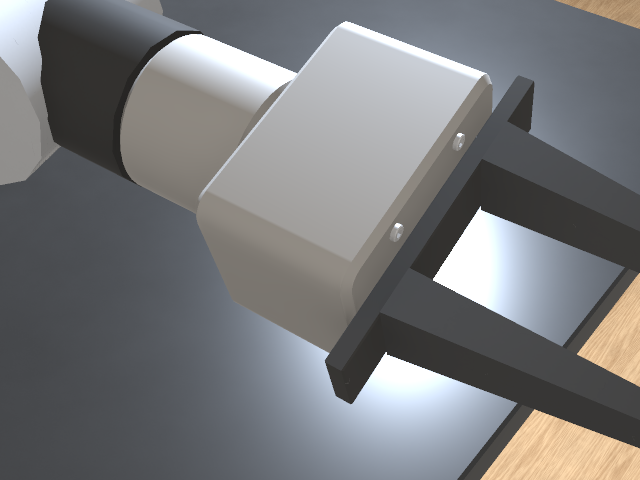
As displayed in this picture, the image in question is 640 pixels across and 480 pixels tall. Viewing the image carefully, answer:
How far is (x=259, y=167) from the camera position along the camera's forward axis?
0.259m

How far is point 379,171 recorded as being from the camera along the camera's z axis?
9.96 inches

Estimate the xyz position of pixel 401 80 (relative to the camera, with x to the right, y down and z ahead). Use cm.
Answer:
(2.3, -4.5, 26.9)

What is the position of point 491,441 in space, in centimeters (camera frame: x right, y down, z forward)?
(8.5, 10.0, 46.7)

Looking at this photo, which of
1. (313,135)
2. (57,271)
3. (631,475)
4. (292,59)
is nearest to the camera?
(313,135)

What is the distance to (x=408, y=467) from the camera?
0.455 metres

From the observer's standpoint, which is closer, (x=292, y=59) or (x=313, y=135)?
(x=313, y=135)

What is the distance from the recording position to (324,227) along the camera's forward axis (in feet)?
0.807

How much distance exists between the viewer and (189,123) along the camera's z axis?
0.279m

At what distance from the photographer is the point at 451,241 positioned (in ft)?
0.917

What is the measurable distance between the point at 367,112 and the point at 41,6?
0.394 ft

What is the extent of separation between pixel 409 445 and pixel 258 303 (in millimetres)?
206

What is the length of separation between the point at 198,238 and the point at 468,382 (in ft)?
1.110

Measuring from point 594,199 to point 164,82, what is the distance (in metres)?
0.131

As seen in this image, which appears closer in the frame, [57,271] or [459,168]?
[459,168]

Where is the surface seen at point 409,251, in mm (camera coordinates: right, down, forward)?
(25, 3, 260)

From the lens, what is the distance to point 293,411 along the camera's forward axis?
480mm

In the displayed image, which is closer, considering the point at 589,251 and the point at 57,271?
the point at 589,251

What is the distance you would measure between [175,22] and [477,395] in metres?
0.265

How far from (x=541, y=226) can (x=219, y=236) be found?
0.096m

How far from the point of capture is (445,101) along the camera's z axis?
0.263 meters

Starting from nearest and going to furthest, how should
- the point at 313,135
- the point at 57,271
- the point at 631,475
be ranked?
the point at 313,135 < the point at 57,271 < the point at 631,475

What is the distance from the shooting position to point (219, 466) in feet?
1.498
